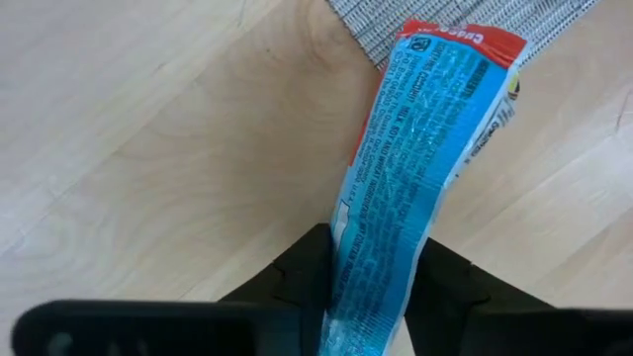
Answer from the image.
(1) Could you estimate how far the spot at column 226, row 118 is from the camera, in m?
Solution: 0.092 meters
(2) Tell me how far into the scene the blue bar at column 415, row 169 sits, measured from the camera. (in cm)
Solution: 7.4 centimeters
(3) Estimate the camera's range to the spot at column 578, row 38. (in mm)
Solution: 100 millimeters
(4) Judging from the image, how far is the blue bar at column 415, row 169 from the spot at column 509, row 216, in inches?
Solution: 2.6 inches
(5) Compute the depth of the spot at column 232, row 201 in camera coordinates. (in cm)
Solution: 9.9 centimeters
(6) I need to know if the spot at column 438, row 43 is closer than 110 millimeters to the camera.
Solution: yep
